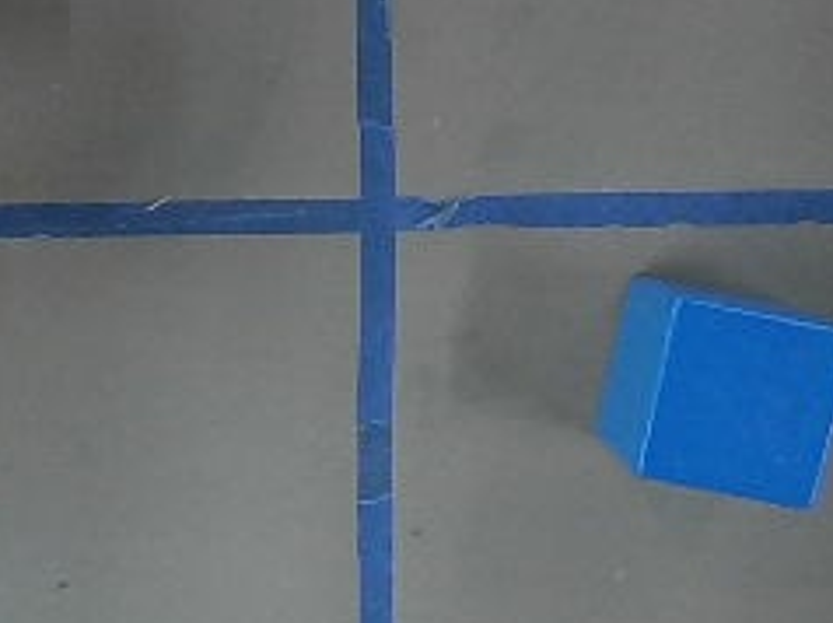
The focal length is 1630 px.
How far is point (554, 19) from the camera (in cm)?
46.2
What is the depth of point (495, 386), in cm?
47.6
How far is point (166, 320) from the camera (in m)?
0.476
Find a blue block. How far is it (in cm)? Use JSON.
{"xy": [722, 397], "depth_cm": 42.2}
